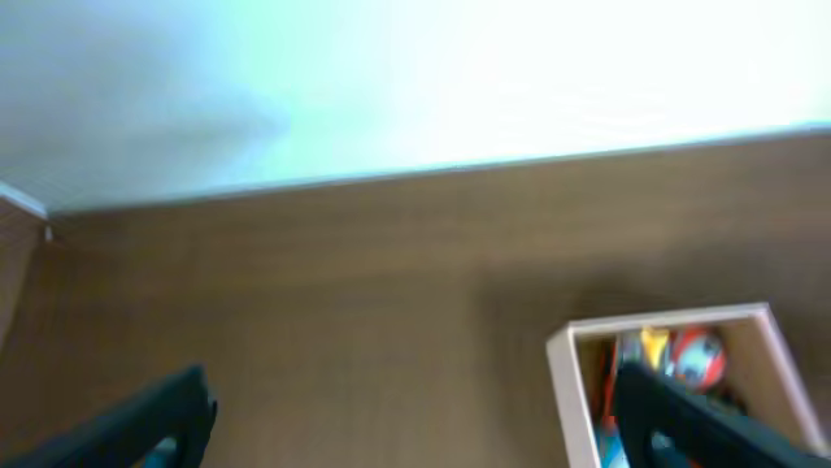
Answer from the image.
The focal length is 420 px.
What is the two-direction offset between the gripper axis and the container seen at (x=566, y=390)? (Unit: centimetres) The gripper should go 15.0 centimetres to the right and 25.2 centimetres down.
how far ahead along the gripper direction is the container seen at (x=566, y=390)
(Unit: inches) It's 9.3 inches.
